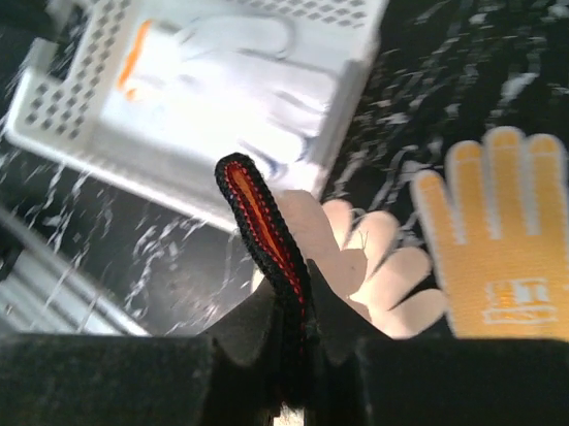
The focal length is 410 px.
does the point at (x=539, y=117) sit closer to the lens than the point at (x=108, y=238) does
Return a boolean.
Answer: true
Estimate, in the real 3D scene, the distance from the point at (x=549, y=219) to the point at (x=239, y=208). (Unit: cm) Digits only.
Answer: 28.5
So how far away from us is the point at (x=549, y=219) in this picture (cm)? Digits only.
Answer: 29.9
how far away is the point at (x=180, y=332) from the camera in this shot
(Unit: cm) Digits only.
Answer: 39.2
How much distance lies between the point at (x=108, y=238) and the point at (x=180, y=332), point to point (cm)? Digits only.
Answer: 12.7
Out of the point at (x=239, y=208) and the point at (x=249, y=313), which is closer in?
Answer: point at (x=249, y=313)
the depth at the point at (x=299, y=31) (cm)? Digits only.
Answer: 38.2
